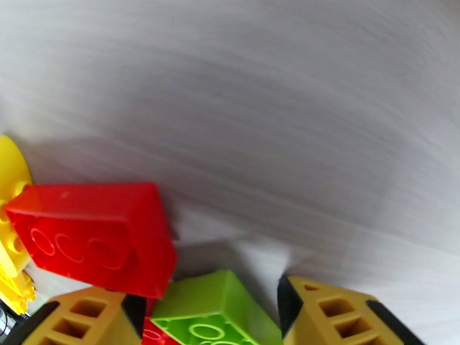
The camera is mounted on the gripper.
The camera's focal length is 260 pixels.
Q: Which side of the green lego seen at (219, 304), left or right from the camera's view, can a gripper come in from sideways with no risk of bumping the red brick seen at (98, 236)?
A: right
Q: Cropping away the lower part of the picture bit by bit, which of the green lego seen at (219, 304) or the red brick seen at (98, 236) is the last to remain?
A: the red brick
Q: After releasing the green lego seen at (219, 304), which way in the camera image should the wrist move to get to the red brick seen at (98, 236), left or right?
A: left
